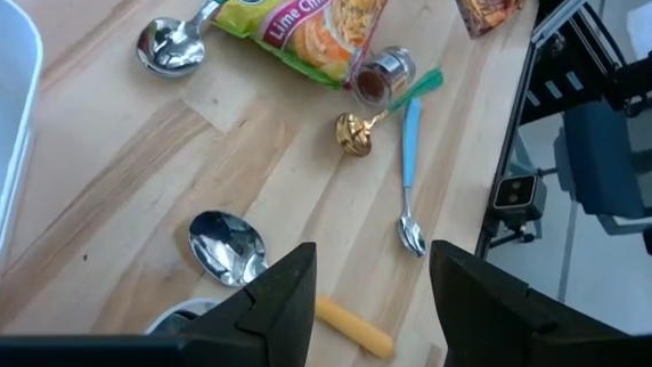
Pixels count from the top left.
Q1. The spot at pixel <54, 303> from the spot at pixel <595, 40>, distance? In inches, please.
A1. Roughly 33.5 in.

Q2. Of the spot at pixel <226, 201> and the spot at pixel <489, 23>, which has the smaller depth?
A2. The spot at pixel <226, 201>.

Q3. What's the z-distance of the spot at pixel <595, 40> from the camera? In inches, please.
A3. Roughly 25.8 in.

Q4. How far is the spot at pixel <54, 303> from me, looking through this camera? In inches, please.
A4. Roughly 7.7 in.

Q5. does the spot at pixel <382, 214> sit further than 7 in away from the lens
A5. Yes.

